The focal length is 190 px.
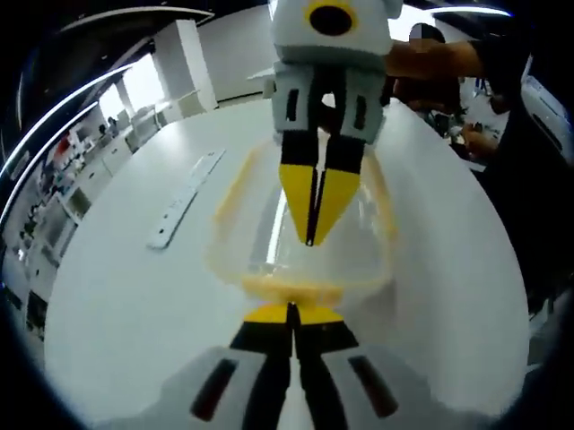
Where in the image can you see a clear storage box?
[263, 244]

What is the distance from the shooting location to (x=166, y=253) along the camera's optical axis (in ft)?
0.766

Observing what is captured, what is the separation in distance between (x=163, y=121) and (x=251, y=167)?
2785mm

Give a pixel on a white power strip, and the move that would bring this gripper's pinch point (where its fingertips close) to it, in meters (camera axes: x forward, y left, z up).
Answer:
(181,199), offset (0.188, 0.201, 0.079)

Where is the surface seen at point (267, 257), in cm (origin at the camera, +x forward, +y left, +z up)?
(21.4, 2.6, -5.0)

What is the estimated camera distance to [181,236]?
9.98 inches

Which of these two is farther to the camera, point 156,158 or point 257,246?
point 156,158

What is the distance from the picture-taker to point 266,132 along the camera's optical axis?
1.468ft

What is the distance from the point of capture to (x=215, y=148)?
43.4 centimetres

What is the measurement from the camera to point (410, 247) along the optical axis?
0.191m

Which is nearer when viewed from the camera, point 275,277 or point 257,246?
point 275,277

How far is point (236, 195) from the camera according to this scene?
0.294 metres

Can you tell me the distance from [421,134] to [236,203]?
0.476 metres

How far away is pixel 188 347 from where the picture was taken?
0.145 m

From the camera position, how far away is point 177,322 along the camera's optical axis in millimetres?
165

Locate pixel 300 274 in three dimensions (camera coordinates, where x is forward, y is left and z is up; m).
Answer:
(0.194, -0.012, -0.064)

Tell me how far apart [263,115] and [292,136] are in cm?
53.1

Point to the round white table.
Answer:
[126, 296]

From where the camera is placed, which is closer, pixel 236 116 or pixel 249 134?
pixel 249 134

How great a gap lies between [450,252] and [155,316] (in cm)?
38.5
